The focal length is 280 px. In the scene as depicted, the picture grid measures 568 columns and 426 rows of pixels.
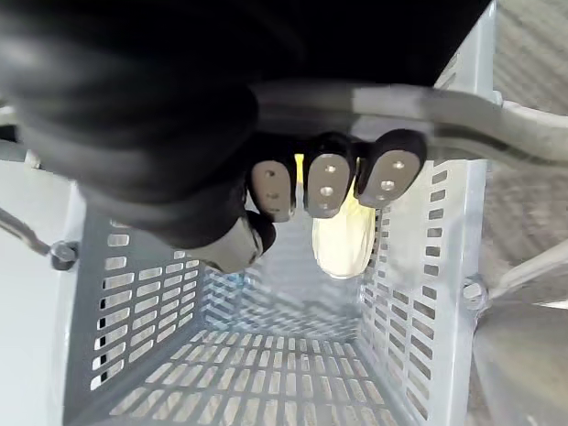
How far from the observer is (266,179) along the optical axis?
0.086 m

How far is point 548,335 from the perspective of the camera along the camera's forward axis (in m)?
0.137

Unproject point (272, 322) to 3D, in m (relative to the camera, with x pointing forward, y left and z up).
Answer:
(0.358, 0.015, -0.144)

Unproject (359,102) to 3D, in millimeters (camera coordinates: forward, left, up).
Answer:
(67, -18, 26)

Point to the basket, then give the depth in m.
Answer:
(141, 298), 0.238 m

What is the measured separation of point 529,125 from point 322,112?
0.051 metres

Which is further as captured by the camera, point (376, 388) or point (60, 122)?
point (376, 388)

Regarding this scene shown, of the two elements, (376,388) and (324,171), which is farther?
(376,388)

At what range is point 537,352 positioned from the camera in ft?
0.451

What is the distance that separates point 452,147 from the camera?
0.247ft

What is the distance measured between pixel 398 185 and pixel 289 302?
0.304m

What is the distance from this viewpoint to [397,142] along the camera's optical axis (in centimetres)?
7.2

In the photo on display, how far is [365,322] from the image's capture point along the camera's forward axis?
326 mm

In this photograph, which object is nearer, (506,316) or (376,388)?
(506,316)

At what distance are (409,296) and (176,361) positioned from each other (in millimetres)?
228

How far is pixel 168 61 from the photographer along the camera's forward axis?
1.75 inches

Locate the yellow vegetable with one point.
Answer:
(340, 245)

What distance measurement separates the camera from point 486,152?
0.076m

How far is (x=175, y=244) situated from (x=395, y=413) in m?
0.239
